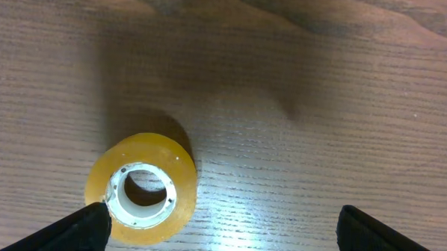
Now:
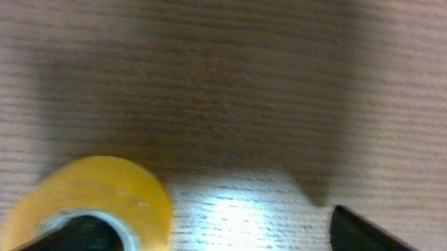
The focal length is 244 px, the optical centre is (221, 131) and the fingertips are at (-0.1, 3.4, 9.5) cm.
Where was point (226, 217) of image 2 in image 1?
[234, 210]
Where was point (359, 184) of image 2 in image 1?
[328, 189]
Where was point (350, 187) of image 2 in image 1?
[323, 191]
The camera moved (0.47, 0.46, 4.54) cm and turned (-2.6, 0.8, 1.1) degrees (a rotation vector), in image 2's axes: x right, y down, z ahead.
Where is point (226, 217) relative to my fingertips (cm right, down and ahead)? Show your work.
In image 1: (234, 210)
Lens distortion: small
Without the rotation = (234, 210) rotated by (2.6, -0.8, -1.1) degrees = (232, 198)
Shift in y = 198 − 217 = -19 px
Pixels from centre = 198 − 131 = 67 px
Depth = (focal length × move down − pixels from centre × move ahead) ÷ shift = (244 × 0.46 − 67 × 4.54) ÷ (-19) = (112.24 − 304.18) ÷ (-19) = -191.94 ÷ (-19) = 10.1 cm
Right of the camera = (x − centre x) × depth ÷ focal length = (226 − 221) × 10.1 ÷ 244 = 0.2 cm
Down from the camera = (y − centre y) × depth ÷ focal length = (217 − 131) × 10.1 ÷ 244 = 3.6 cm
From the fingertips = (right, down, depth) − fingertips = (0.2, 3.6, 10.1) − (-0.1, 3.4, 9.5) = (0.3, 0.2, 0.6) cm
Between the fingers? yes
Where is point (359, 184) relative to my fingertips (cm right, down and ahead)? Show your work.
In image 1: (328, 189)
Lens distortion: small
Without the rotation = (328, 189) rotated by (2.6, -0.8, -1.1) degrees = (324, 175)
Shift in x = 324 − 359 = -35 px
Pixels from centre = 324 − 221 = 103 px
Depth = (focal length × move right − pixels from centre × move ahead) ÷ shift = (244 × 0.47 − 103 × 4.54) ÷ (-35) = (114.68 − 467.62) ÷ (-35) = -352.94 ÷ (-35) = 10.1 cm
Right of the camera = (x − centre x) × depth ÷ focal length = (359 − 221) × 10.1 ÷ 244 = 5.7 cm
Down from the camera = (y − centre y) × depth ÷ focal length = (184 − 131) × 10.1 ÷ 244 = 2.2 cm
From the fingertips = (right, down, depth) − fingertips = (5.7, 2.2, 10.1) − (-0.1, 3.4, 9.5) = (5.8, -1.2, 0.6) cm
Between the fingers? no
